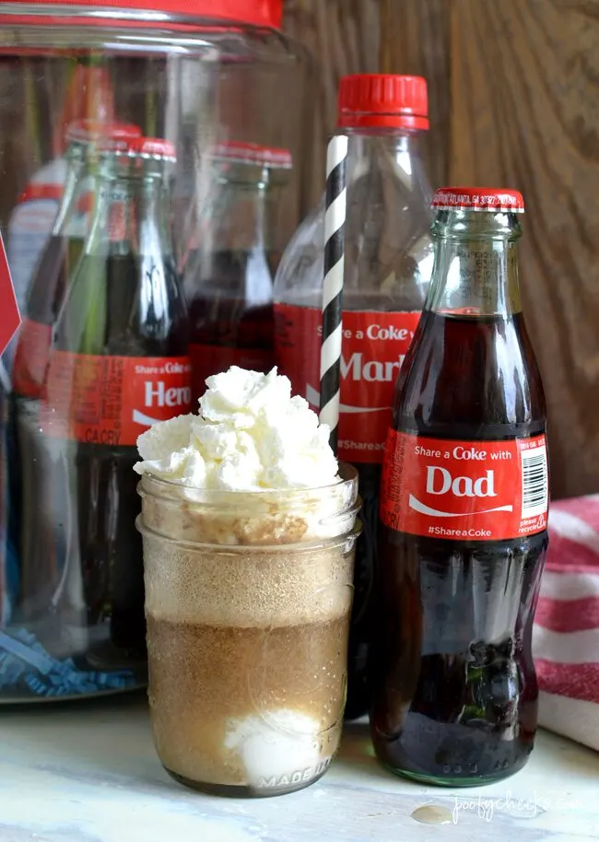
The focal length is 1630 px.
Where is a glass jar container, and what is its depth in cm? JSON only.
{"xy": [248, 632], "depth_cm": 50.4}
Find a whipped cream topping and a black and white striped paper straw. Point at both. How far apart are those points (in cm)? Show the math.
Whipped cream topping: pixel (241, 439), depth ≈ 50.7 cm
Black and white striped paper straw: pixel (334, 285), depth ≈ 53.4 cm
Gap across the image ≈ 5.8 cm
Depth gap = 53.4 − 50.7 = 2.7 cm
Straight-line distance = √(gap across the image² + depth gap²) = √(5.8² + 2.7²) = 6.4 cm
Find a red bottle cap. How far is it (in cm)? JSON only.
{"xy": [382, 101], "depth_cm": 55.4}
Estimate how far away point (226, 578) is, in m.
0.501
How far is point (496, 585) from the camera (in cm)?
52.0
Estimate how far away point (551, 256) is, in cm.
62.4
